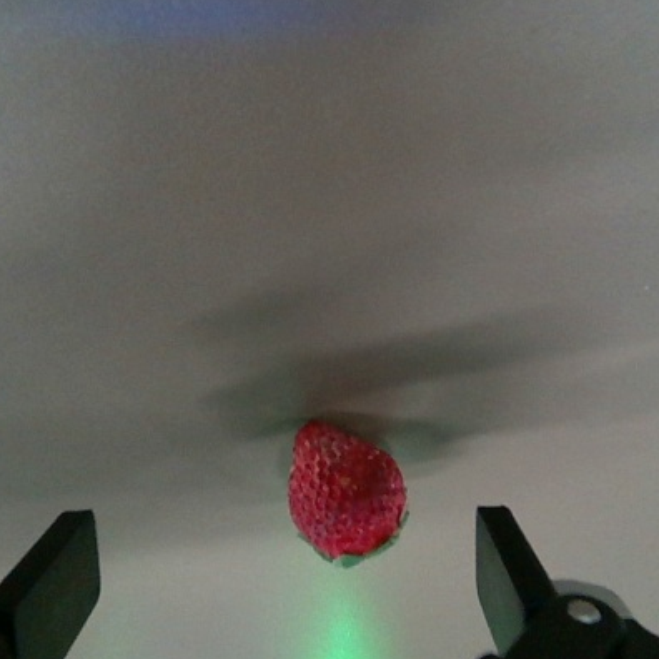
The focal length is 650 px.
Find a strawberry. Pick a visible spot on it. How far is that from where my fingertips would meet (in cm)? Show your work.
Where the fingertips would meet: at (288, 519), depth ≈ 16.4 cm
Strawberry: at (348, 490), depth ≈ 15.7 cm
Ahead = object depth - fingertip depth = 15.7 - 16.4 = -0.7 cm
Right of the fingertips ≈ 1.5 cm
Down from the fingertips ≈ -1.0 cm
Straight-line distance = √(ahead² + right² + down²) = √((-0.7)² + 1.5² + (-1.0)²) = 1.9 cm
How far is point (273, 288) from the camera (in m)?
0.140
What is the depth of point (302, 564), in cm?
22.1
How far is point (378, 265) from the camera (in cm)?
13.6
